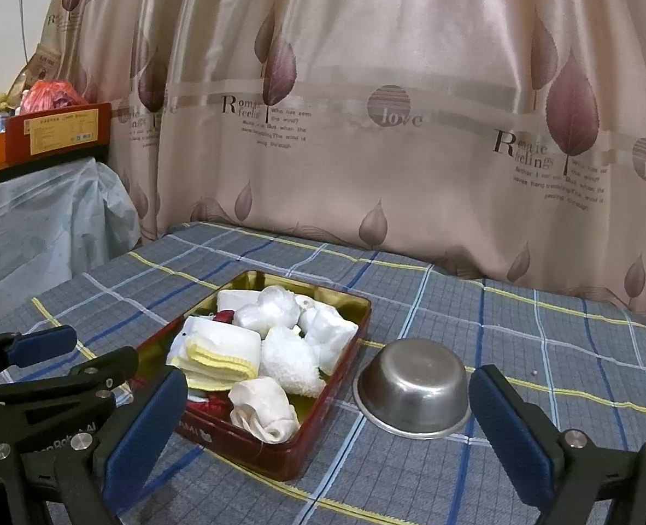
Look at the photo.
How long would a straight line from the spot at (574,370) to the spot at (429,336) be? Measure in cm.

22

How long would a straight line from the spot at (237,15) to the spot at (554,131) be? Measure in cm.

66

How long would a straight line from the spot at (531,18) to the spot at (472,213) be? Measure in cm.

36

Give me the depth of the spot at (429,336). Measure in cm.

42

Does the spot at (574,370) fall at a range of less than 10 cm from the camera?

no

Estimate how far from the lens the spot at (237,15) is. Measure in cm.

57

